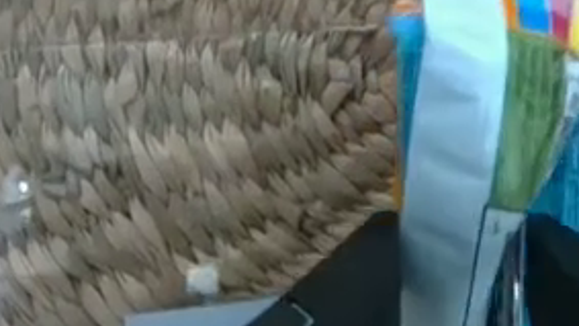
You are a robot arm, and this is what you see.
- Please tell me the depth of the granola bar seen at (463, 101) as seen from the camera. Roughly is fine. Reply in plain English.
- I'd say 10 centimeters.
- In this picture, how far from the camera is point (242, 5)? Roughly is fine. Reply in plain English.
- I'd say 14 centimeters.
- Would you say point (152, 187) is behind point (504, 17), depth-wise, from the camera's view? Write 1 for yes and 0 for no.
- 1
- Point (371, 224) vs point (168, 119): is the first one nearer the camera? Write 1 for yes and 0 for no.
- 1
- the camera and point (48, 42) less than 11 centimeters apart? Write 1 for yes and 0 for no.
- 0
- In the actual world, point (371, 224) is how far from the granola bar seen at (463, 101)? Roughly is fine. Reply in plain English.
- Somewhere around 2 centimeters.
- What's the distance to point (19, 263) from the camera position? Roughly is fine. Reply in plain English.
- Maybe 15 centimeters.
